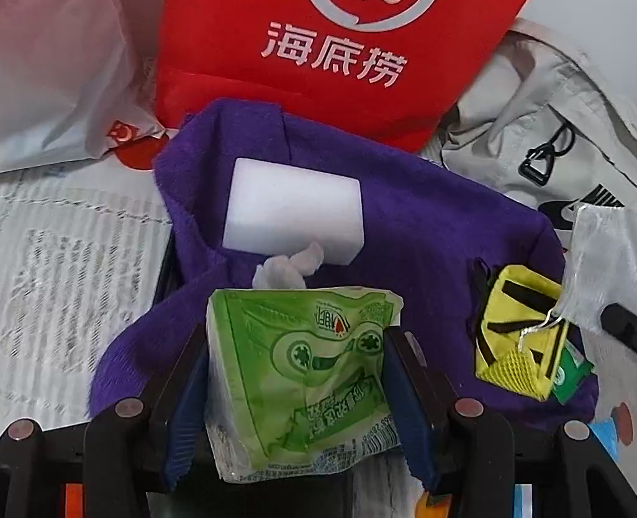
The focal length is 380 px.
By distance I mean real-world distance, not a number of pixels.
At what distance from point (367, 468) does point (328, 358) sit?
128mm

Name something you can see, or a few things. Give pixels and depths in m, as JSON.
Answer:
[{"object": "white sponge block", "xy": [292, 212], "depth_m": 0.216}, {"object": "green tissue pack", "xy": [304, 377], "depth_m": 0.105}, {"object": "yellow-black pouch", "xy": [515, 331], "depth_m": 0.255}, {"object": "crumpled white tissue", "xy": [289, 265], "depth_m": 0.201}, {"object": "purple cloth", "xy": [428, 228], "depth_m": 0.301}]

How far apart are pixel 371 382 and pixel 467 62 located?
9.34 inches

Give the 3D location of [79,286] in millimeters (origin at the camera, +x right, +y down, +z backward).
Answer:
(-133, 17, -183)

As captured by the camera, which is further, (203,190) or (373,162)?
(373,162)

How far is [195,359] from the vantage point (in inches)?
3.82

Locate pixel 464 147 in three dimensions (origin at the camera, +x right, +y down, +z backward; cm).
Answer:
(14.0, -10.4, -33.3)

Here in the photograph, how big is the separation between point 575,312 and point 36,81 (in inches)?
12.97

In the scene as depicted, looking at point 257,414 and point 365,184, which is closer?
point 257,414

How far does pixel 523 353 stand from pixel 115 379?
24.3 cm

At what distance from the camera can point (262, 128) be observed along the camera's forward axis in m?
0.245

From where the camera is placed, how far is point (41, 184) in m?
0.196

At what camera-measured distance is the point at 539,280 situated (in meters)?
0.271

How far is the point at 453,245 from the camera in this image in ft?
0.998

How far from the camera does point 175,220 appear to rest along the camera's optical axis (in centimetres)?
18.2

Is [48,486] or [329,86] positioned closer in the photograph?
[48,486]

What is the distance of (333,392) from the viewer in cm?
10.6

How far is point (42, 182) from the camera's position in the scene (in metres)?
0.197
